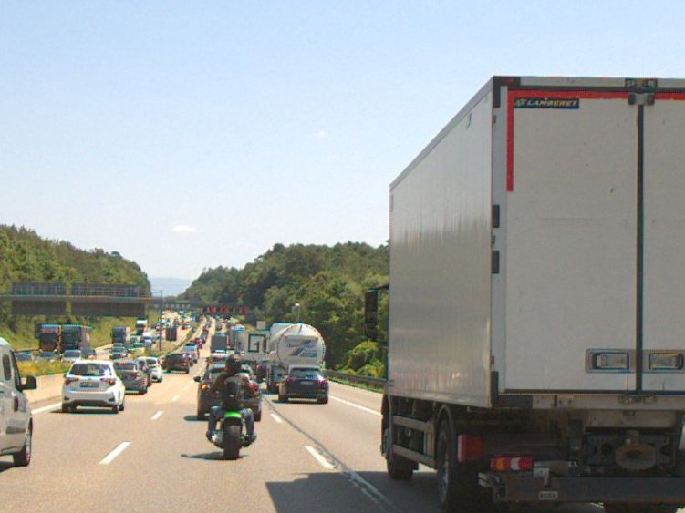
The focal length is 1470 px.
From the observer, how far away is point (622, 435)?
1384 cm

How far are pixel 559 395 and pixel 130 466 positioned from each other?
10500 mm

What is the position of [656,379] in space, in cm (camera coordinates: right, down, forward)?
(261, 98, 1240)

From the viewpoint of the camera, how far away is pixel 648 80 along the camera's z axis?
1258cm

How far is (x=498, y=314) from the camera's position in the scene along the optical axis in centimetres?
1273

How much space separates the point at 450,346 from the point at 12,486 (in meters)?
5.95

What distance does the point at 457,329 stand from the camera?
1489 cm

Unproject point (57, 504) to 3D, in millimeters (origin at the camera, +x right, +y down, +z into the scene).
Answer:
(-3057, 2528, 15513)

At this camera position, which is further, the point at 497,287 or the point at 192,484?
the point at 192,484

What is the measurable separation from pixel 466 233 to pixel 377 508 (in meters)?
3.42

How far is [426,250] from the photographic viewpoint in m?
17.0

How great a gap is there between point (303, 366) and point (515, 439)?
4376 centimetres

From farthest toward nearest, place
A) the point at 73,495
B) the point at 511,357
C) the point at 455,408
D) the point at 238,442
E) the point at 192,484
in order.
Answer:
the point at 238,442 → the point at 192,484 → the point at 73,495 → the point at 455,408 → the point at 511,357

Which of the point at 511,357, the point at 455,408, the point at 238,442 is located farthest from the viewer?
the point at 238,442

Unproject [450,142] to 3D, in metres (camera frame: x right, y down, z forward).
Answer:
(1.11, -1.12, 15.55)

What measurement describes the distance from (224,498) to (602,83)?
6.78 meters

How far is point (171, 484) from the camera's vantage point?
18.5 m

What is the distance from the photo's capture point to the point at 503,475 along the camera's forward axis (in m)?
13.2

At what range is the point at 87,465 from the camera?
21392mm

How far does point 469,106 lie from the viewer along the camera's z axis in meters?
12.6

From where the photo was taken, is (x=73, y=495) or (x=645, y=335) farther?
(x=73, y=495)

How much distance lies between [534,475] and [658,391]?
4.44 ft

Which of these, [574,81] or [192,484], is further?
[192,484]
